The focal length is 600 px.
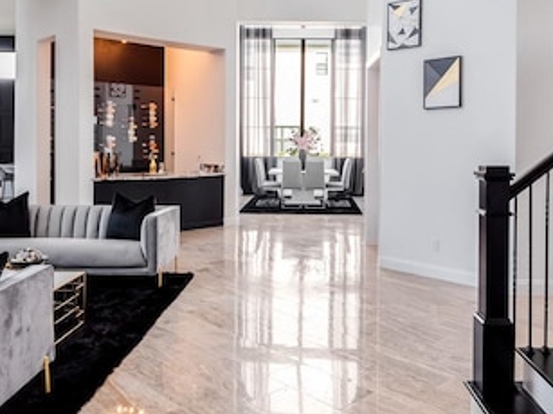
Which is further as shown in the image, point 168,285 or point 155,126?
point 155,126

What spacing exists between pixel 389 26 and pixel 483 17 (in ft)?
3.69

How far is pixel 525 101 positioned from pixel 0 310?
4348 mm

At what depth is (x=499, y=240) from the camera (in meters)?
2.98

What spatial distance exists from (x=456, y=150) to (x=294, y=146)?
7.67 meters

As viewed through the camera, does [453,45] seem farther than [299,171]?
No

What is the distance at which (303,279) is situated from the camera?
5.91 m

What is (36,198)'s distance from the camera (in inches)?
321

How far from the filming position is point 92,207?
598cm

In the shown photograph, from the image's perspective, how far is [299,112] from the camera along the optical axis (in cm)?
1343

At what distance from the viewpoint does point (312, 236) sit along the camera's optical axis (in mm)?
8357

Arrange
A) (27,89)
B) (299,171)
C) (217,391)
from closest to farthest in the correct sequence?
(217,391)
(27,89)
(299,171)

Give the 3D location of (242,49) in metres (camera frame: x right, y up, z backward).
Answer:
(-0.75, 3.49, -13.00)

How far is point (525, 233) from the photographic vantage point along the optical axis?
17.2 feet

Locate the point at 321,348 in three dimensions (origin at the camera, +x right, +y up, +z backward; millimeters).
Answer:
(302, -913, -4057)

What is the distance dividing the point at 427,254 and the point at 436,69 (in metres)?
1.82

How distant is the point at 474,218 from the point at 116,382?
136 inches

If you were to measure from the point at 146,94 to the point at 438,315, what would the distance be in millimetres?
6035

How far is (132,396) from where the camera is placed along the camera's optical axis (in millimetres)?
3369

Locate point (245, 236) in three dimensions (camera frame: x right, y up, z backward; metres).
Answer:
(-0.40, -0.38, -8.23)

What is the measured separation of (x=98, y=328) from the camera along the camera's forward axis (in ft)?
14.6

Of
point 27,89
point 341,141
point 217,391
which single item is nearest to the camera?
point 217,391
